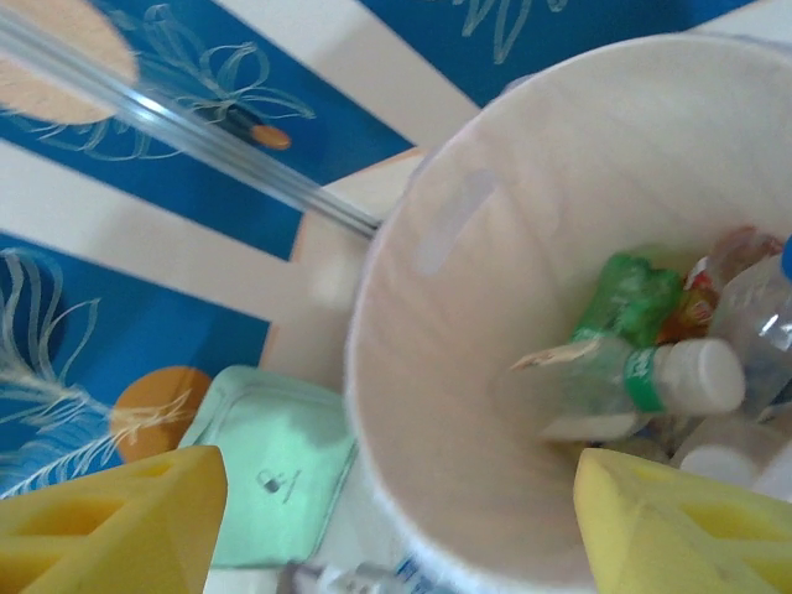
Operator: Dragging both straight at the camera, does the white cap at pixel 699,376 reach it before the green bottle at pixel 636,296?
a: no b: yes
Robot: b: yes
Operator: Suppose a grasp at the current spot misses the white cap at pixel 699,376. Seen from the camera, which side of the empty grasp is the white cap at pixel 699,376 on, right or left?
a: left b: right
Robot: b: right
